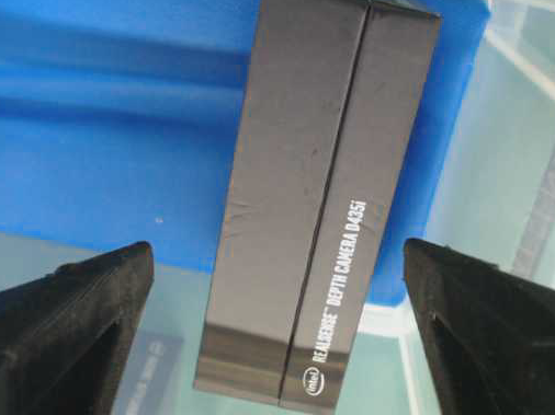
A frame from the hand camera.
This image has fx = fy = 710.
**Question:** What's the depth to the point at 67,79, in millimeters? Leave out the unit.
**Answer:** 322

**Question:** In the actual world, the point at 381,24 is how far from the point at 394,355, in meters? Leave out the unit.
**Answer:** 0.198

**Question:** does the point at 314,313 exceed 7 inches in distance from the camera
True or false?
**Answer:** True.

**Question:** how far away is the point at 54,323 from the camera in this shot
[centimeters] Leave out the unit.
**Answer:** 10.5

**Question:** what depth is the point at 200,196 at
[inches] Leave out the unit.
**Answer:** 13.2

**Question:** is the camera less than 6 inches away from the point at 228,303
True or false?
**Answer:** False.

